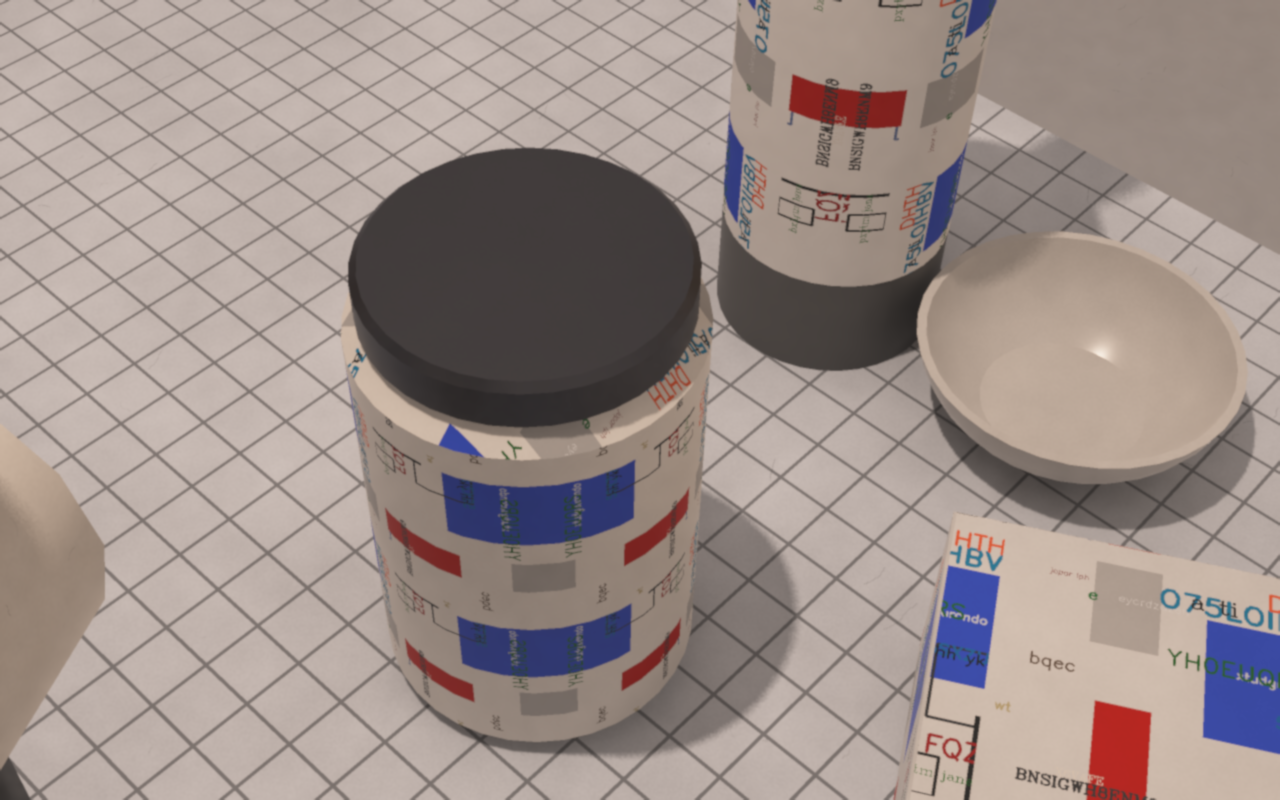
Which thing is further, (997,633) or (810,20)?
(810,20)

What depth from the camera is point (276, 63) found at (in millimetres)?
678

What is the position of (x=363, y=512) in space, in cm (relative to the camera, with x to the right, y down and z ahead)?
(-8.6, 3.5, 52.8)

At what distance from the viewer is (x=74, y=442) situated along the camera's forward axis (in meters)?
0.55

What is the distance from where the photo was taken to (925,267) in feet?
1.81

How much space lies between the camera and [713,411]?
0.56m

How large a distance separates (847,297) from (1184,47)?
1.76 metres

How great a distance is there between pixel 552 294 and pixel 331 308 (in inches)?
8.71

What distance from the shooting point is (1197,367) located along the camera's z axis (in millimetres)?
552

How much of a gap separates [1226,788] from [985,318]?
21.4 centimetres

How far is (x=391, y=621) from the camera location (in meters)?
0.47

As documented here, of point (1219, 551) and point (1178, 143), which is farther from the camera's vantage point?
point (1178, 143)

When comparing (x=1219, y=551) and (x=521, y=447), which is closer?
(x=521, y=447)

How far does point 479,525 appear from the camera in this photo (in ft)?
1.30

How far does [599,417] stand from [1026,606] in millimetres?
128

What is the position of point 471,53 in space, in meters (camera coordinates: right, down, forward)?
(-0.068, -0.140, 0.685)

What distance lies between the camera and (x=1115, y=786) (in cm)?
39.6

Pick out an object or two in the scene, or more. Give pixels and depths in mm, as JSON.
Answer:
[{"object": "jar", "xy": [531, 435], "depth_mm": 377}]
